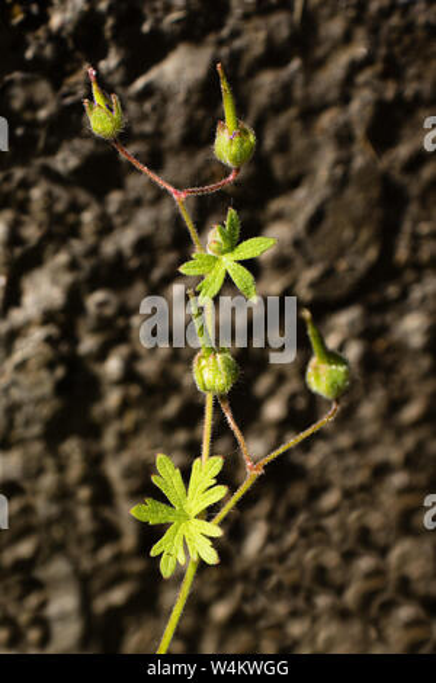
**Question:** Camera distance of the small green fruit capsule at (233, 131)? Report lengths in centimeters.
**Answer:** 11.9 cm

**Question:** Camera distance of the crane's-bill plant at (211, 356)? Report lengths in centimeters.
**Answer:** 12.3 cm

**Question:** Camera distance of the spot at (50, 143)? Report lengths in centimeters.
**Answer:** 15.1 cm

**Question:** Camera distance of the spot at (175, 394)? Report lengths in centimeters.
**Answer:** 16.5 cm

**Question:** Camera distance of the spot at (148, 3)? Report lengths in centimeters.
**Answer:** 14.8 cm

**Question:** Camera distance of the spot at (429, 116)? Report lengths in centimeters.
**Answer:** 16.1 cm

